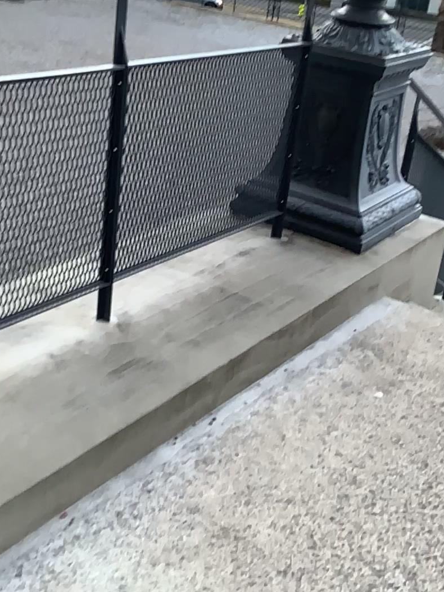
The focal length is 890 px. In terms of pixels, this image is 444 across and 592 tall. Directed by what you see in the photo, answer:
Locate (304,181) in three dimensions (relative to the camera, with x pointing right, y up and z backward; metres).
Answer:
(0.33, 0.47, -3.63)

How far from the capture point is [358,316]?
3462 mm

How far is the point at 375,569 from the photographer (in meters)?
2.15

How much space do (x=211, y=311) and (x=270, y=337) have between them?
21 cm

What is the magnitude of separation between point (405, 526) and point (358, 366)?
0.86 metres

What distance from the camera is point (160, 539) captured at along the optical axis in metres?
2.15

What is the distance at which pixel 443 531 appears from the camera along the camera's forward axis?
91.1 inches

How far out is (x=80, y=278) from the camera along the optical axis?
271 centimetres

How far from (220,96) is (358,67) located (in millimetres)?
806

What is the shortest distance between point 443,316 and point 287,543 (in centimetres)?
169

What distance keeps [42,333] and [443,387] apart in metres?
1.34

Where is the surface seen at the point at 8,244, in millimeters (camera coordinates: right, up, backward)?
(-571, 139, -2377)

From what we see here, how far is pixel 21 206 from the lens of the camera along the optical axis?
2374mm

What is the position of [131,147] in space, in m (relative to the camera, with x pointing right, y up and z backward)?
(-0.28, 0.45, -2.69)

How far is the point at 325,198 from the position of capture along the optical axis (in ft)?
11.8

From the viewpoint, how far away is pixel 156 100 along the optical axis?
272 cm

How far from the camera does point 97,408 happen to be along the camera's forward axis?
2.38 meters
